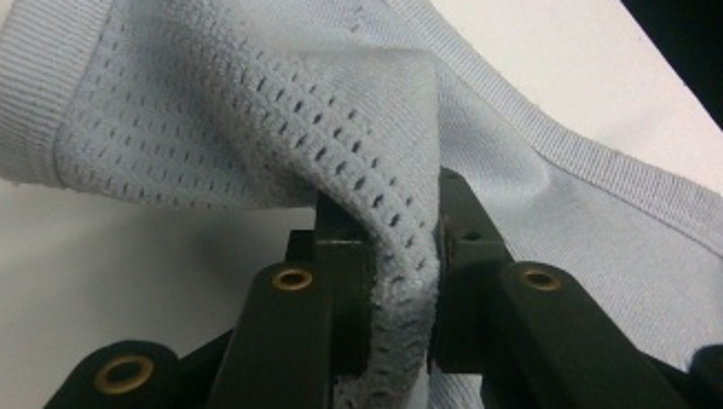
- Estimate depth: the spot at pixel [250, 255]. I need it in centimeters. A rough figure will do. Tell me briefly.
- That's 21 cm.
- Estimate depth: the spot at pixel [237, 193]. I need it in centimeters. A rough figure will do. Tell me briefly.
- That's 11 cm.
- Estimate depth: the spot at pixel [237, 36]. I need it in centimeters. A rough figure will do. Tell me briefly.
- That's 9 cm.
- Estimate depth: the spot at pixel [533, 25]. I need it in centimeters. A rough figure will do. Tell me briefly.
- That's 38 cm.
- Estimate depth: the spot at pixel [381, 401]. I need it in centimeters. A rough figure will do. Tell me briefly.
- That's 9 cm.
